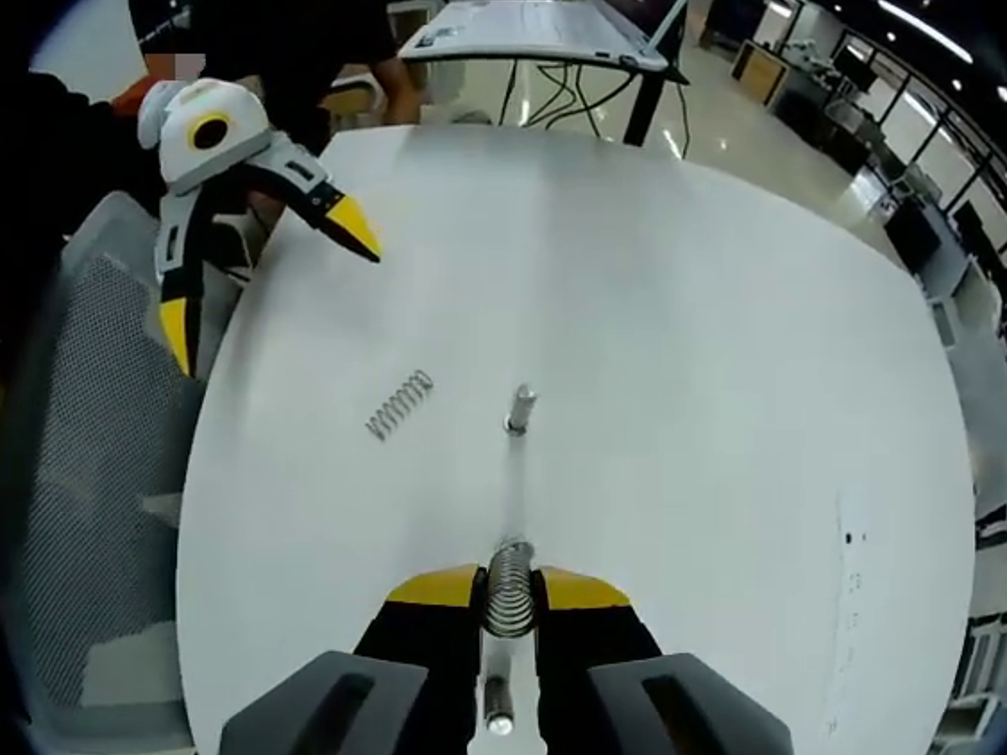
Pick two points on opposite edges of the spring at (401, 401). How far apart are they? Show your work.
True size ≈ 5.3 cm
Edge pixels: (372, 433), (426, 376)
Apparent size = √((426 − 372)² + (433 − 376)²) = 79 px
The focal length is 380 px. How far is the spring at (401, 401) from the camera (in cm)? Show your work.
Depth = focal length × true size / apparent size = 380 × 5.3 / 79 = 25.5 cm
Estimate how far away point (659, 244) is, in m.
0.322
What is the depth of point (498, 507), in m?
0.229
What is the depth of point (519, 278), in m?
0.292
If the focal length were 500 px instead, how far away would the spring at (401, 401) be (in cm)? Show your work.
Depth = focal length × true size / apparent size = 500 × 5.3 / 79 = 33.5 cm
